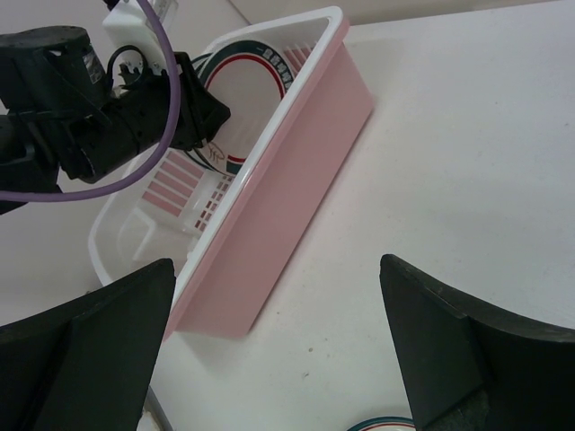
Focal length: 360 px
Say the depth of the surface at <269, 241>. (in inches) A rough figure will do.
17 inches
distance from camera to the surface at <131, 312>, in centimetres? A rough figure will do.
11 centimetres
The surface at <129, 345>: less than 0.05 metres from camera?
no
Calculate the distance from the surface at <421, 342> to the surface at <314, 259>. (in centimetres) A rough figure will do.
35 centimetres
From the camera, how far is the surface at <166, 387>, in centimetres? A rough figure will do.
52 centimetres
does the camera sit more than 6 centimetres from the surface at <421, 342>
yes
